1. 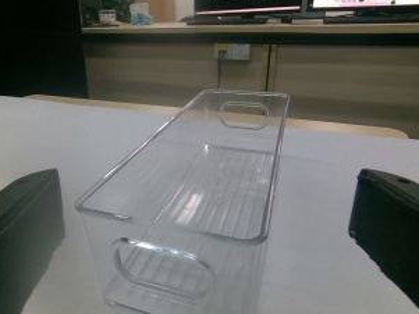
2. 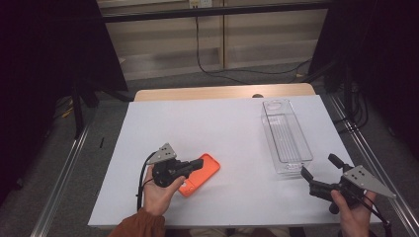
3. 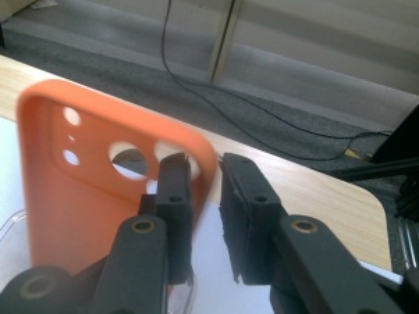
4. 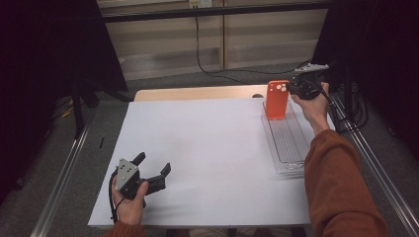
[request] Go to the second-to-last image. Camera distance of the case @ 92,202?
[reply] Looks like 121 millimeters.
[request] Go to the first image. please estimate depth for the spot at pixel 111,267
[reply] About 169 millimeters.
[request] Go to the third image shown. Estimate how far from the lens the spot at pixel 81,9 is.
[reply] 1742 millimeters from the camera.
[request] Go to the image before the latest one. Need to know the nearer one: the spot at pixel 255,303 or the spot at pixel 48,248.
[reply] It's the spot at pixel 48,248.
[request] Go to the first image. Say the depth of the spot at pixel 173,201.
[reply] I'd say 287 millimeters.
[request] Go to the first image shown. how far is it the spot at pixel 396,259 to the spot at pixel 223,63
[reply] Close to 1525 millimeters.
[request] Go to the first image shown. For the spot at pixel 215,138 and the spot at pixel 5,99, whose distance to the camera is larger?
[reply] The spot at pixel 5,99, I'd say.
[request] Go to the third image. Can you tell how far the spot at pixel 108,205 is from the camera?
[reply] It's about 120 millimeters away.
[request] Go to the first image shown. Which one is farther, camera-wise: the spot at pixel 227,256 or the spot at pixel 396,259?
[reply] I think the spot at pixel 227,256.
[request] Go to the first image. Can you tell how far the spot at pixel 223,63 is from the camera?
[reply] Depth: 1520 millimeters.
